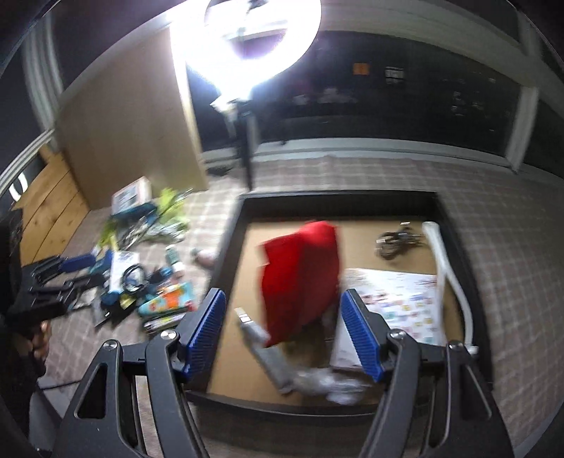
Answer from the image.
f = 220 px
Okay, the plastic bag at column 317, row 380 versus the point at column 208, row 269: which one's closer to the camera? plastic bag at column 317, row 380
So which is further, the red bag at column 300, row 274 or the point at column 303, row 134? point at column 303, row 134
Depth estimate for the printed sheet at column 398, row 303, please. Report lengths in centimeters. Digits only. 18.1
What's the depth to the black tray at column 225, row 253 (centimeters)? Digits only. 29.0
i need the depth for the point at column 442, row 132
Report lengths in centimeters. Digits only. 42.3
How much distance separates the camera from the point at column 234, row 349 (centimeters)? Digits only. 23.8
